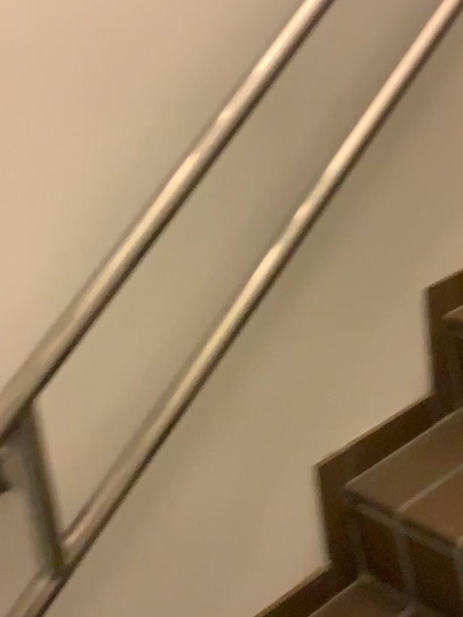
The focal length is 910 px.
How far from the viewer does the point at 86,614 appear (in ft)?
3.79

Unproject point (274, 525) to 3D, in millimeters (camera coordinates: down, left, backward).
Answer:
(322, -63, -1366)

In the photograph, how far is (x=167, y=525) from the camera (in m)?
1.20

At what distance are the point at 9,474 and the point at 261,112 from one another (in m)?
0.55

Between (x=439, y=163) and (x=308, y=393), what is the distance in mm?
429

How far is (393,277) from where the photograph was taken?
144 cm

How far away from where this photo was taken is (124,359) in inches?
43.6

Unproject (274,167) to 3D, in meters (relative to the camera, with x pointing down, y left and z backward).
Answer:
(-0.19, -0.06, -1.20)

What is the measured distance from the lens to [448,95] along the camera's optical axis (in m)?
1.44

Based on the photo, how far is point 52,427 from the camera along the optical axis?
1.06 metres

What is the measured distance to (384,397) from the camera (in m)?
1.48

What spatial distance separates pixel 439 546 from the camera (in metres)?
1.26

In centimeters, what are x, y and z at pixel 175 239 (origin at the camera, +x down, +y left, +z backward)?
(-9, 7, -114)

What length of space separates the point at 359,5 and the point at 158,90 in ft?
1.22

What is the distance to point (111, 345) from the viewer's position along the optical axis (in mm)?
1085
